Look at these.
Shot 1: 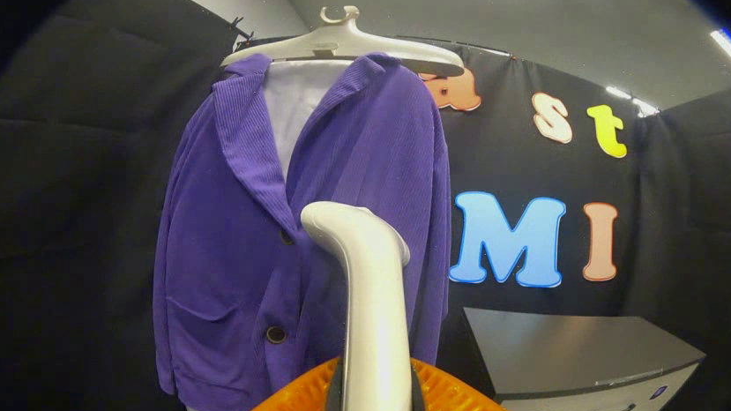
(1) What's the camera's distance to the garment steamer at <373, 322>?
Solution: Somewhere near 114mm.
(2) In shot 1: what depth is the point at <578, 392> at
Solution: Around 207mm.
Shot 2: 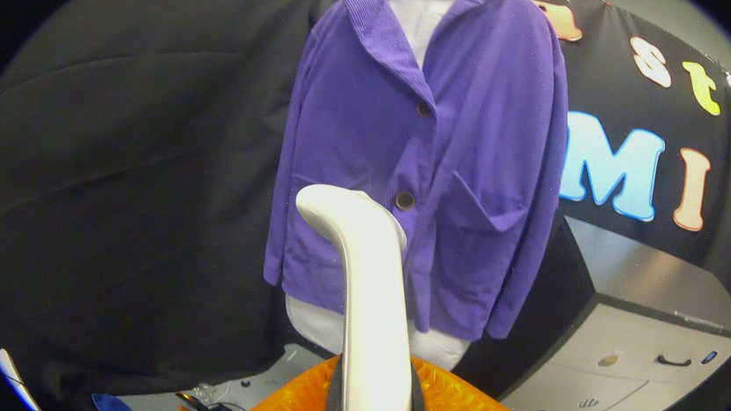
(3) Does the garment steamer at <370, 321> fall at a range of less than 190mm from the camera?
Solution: Yes.
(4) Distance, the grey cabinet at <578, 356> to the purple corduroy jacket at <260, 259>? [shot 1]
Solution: Approximately 474mm.
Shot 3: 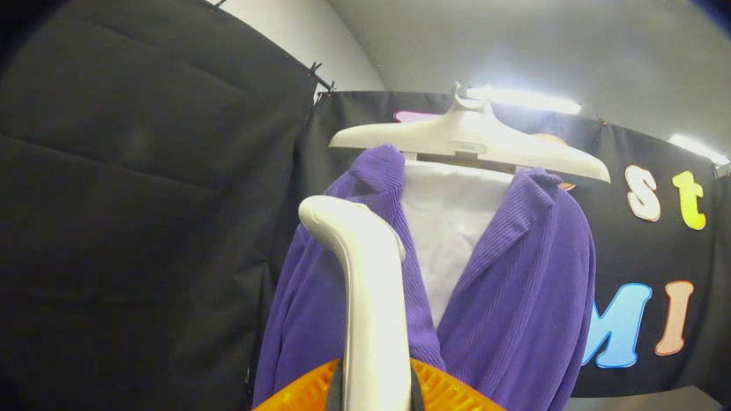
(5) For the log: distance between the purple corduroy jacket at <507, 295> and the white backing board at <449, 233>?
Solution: Approximately 97mm.
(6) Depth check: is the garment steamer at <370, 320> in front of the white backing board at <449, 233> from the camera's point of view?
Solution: Yes.
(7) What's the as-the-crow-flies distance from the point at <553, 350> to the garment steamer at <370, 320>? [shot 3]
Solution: It's about 240mm.
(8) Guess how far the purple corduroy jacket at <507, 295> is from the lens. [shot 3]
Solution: 243mm.
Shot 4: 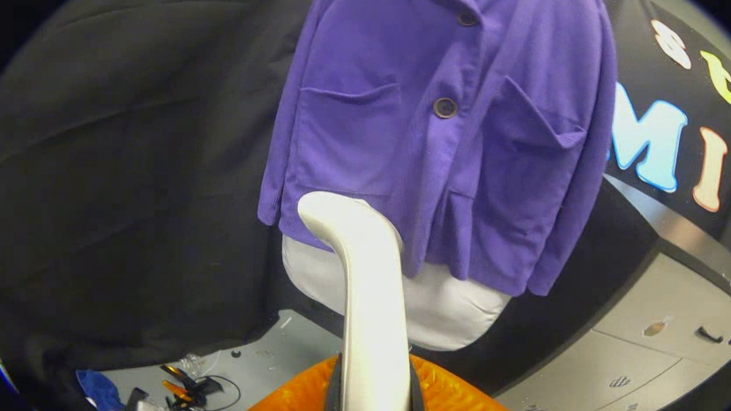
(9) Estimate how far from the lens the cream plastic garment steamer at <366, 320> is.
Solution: Somewhere near 116mm.
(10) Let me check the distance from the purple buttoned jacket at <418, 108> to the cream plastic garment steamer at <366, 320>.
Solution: Close to 237mm.
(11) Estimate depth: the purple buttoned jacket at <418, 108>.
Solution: I'd say 273mm.
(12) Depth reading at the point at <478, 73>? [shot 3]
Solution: Its depth is about 2656mm.
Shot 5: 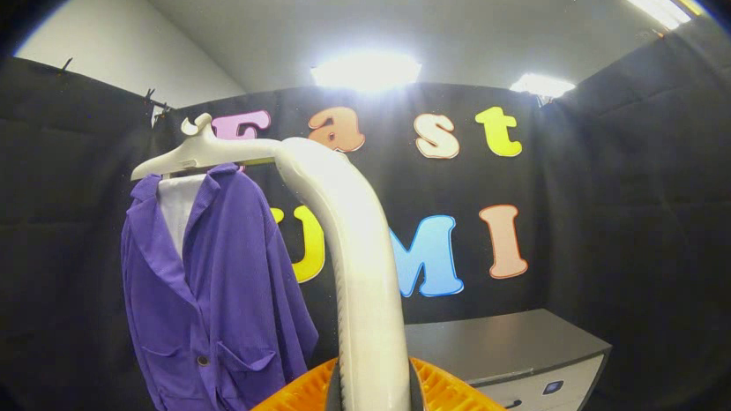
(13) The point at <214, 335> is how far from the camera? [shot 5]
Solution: Looks like 391mm.
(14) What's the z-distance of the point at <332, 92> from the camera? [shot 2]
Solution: The depth is 360mm.
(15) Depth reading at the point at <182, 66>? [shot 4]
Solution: Approximately 577mm.
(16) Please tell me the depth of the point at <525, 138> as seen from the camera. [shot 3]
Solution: Maybe 328mm.
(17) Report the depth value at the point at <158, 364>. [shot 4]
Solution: Depth: 845mm.
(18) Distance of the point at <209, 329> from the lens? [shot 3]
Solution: It's roughly 671mm from the lens.
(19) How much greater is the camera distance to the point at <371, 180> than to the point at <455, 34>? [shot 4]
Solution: Approximately 91mm.
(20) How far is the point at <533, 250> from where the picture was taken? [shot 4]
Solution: That's 267mm.
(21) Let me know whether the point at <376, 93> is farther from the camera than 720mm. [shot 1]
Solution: No.
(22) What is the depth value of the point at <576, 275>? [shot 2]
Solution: 319mm or so.
